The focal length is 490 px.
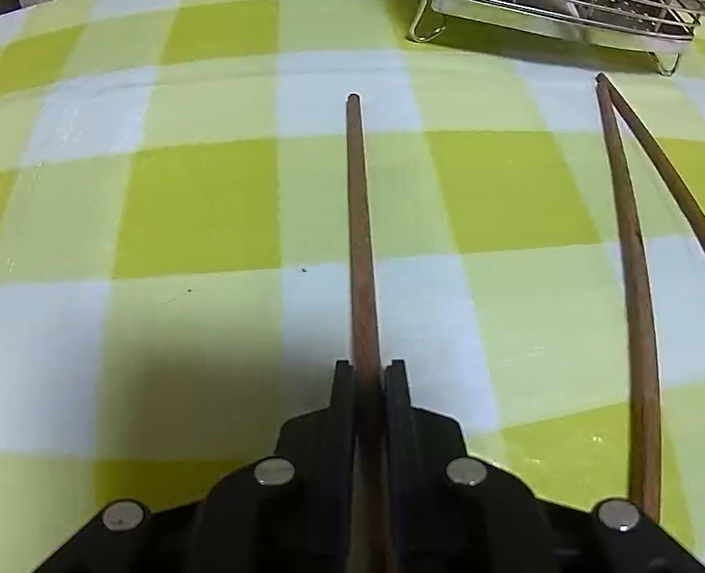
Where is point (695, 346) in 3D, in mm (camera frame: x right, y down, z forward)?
(121, 23, 143)

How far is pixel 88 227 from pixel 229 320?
6.6 cm

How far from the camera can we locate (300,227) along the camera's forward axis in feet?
0.525

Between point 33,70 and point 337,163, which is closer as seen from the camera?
point 337,163

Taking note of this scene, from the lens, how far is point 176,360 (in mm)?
136

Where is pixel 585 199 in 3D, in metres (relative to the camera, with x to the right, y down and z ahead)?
(0.090, -0.033, 0.172)

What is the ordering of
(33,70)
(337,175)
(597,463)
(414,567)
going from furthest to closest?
(33,70)
(337,175)
(597,463)
(414,567)

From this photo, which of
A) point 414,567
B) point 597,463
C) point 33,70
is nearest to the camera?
point 414,567

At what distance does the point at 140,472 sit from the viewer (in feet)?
0.390

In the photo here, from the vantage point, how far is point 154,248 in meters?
0.154

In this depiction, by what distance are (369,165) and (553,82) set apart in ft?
0.365

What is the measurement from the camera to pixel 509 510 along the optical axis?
6.6 cm

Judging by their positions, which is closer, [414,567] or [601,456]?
[414,567]

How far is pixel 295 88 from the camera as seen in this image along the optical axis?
0.195 metres

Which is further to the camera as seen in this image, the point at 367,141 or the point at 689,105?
the point at 689,105

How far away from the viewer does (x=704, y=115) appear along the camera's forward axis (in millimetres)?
211

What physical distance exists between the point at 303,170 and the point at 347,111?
3.7cm

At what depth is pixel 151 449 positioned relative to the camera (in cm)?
12.3

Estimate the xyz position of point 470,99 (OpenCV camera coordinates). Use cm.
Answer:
(5.1, -8.0, 19.7)

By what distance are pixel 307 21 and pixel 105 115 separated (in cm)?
11.0

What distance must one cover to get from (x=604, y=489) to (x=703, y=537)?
44 mm

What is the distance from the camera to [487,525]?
0.063 meters
